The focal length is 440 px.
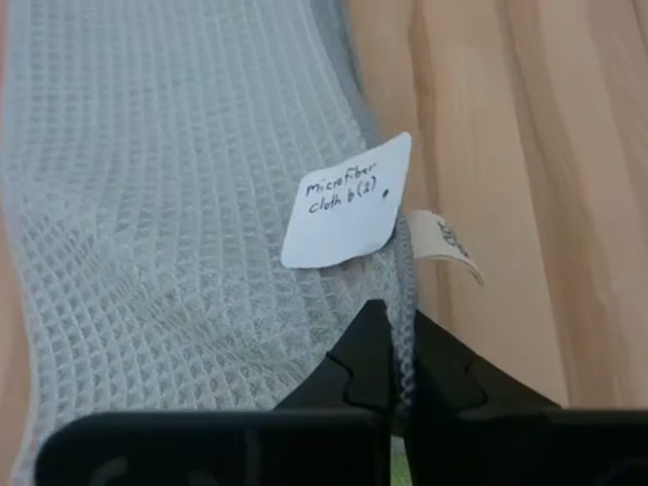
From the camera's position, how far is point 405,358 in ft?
0.269

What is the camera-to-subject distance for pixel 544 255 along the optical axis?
0.607ft

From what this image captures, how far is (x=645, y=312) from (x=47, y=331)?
0.242 meters

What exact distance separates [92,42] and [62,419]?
17.8 cm

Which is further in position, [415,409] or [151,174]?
[151,174]

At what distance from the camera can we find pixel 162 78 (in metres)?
0.212

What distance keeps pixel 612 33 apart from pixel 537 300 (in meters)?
0.149

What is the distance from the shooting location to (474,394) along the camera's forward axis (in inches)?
2.38

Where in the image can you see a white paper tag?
(348, 203)

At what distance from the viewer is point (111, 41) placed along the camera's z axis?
0.225 m

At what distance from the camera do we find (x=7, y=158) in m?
0.203

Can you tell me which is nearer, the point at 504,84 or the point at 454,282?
the point at 454,282

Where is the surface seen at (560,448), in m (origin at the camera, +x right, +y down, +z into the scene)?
(0.020, 0.017, 0.035)

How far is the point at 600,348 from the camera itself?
17.1 centimetres

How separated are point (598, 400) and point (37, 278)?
23.1cm

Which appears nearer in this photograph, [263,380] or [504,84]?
[263,380]

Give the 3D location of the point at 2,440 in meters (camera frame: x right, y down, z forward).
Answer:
(-0.131, 0.081, 0.184)

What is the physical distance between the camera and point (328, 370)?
0.228ft
